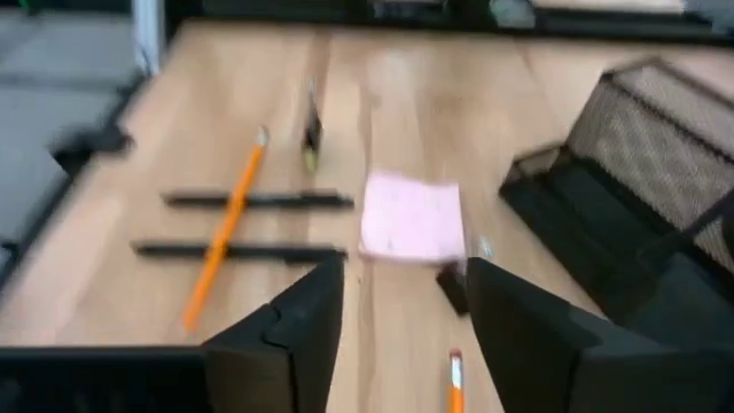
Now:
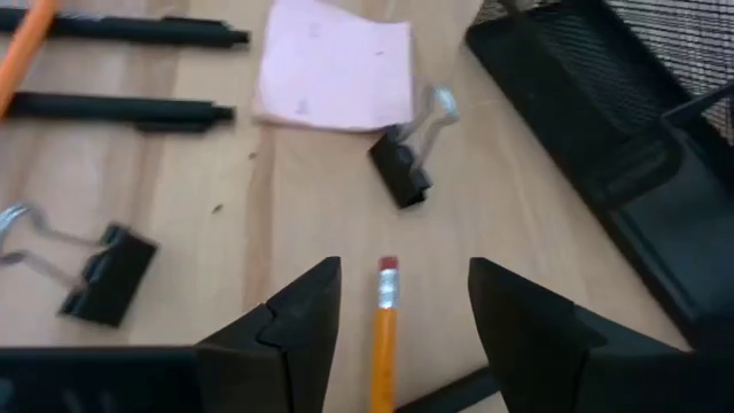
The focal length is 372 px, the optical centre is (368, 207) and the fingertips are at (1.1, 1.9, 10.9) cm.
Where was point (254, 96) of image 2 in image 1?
[358, 240]
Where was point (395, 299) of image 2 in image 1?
[462, 381]
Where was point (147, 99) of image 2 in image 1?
[293, 245]
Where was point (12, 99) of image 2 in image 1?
[224, 249]
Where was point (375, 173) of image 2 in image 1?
[442, 292]
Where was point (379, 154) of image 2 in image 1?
[444, 278]
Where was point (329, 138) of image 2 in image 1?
[409, 267]
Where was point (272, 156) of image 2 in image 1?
[372, 281]
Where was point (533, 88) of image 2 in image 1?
[549, 227]
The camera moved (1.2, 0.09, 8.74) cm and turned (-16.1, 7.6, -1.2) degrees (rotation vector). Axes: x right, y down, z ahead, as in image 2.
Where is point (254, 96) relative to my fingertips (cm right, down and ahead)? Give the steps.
Same point in image 1: (358, 240)
Lens distortion: small
With the camera's turn undone = (358, 240) rotated by (16.1, -7.6, 1.2) degrees = (308, 133)
Shift in x = 308 - 254 = 54 px
Pixels from centre = 308 - 368 = -60 px
Depth = (focal length * move right - pixels from centre * move ahead) / shift = (372 * 1.2 - (-60) * 8.74) / 54 = (446.4 - (-524.4)) / 54 = 970.8 / 54 = 18.0 cm
Right of the camera = (x - centre x) * depth / focal length = (254 - 368) * 18.0 / 372 = -5.5 cm
Down from the camera = (y - centre y) * depth / focal length = (96 - 207) * 18.0 / 372 = -5.4 cm
From the fingertips = (right, down, depth) - fingertips = (-5.5, -5.4, 18.0) - (1.1, 1.9, 10.9) = (-6.6, -7.3, 7.1) cm
Between the fingers? no
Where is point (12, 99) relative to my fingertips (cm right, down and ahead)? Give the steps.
Same point in image 1: (224, 249)
Lens distortion: small
With the camera's turn undone = (224, 249) rotated by (16.1, -7.6, 1.2) degrees = (162, 139)
Shift in x = 162 - 12 = 150 px
Pixels from centre = 162 - 368 = -206 px
Depth = (focal length * move right - pixels from centre * move ahead) / shift = (372 * 1.2 - (-206) * 8.74) / 150 = (446.4 - (-1800.44)) / 150 = 2246.84 / 150 = 15.0 cm
Right of the camera ≈ -14.5 cm
Down from the camera ≈ -4.4 cm
From the fingertips = (right, down, depth) - fingertips = (-14.5, -4.4, 15.0) - (1.1, 1.9, 10.9) = (-15.6, -6.3, 4.1) cm
Between the fingers? no
